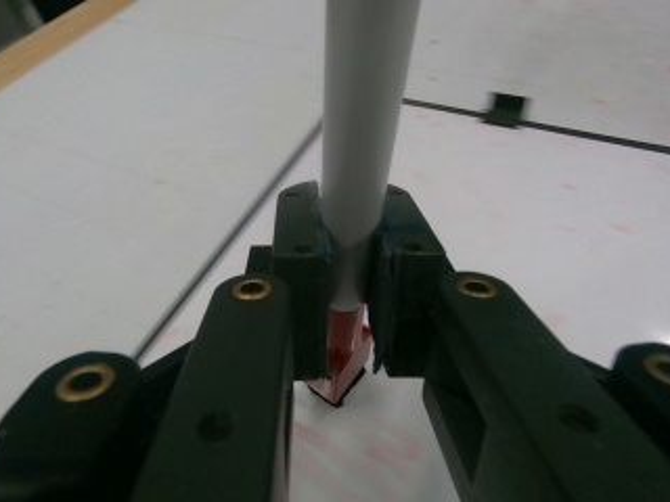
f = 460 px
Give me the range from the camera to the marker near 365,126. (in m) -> about 0.074 m
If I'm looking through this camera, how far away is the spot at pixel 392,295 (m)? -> about 0.084 m
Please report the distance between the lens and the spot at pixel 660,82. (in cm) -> about 21.0 cm
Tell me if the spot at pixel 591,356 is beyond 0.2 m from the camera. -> no
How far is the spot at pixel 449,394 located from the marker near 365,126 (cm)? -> about 4.8 cm
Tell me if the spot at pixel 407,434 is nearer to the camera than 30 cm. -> yes
